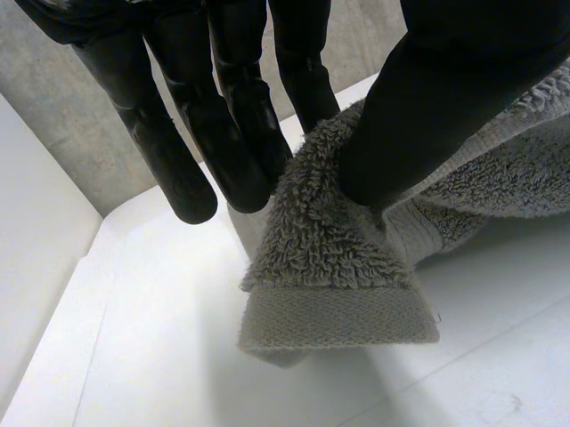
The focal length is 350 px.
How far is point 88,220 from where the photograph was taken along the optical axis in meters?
0.561

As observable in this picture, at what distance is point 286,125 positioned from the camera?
60.8 centimetres

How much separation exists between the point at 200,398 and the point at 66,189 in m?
0.471

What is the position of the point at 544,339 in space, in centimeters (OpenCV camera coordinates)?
(11.7, 5.5, 15.6)

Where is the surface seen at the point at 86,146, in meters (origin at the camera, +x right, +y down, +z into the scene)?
(-0.332, -0.117, 0.580)

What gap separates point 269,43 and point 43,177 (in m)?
0.409

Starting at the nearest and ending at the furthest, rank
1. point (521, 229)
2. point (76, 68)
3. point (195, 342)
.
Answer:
point (521, 229), point (195, 342), point (76, 68)

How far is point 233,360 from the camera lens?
0.218 metres

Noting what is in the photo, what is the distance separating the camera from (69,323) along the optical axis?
1.111ft

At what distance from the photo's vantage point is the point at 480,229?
0.728 ft

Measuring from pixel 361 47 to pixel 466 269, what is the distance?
0.548m

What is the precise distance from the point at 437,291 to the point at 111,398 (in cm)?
22.2

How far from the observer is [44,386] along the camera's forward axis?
0.900 ft

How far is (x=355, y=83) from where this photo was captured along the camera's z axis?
2.153 feet

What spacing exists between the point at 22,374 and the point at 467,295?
1.185ft

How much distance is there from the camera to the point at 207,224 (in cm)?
39.4

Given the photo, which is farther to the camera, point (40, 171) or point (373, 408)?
point (40, 171)

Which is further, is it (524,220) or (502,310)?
(524,220)

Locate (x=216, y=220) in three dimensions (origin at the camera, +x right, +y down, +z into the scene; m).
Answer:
(-0.077, 0.004, 0.392)

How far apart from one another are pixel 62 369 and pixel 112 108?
0.427 metres

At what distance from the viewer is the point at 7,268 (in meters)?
0.352

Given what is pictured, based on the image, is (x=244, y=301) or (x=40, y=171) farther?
(x=40, y=171)

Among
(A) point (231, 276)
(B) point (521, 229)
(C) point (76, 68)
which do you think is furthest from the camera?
(C) point (76, 68)
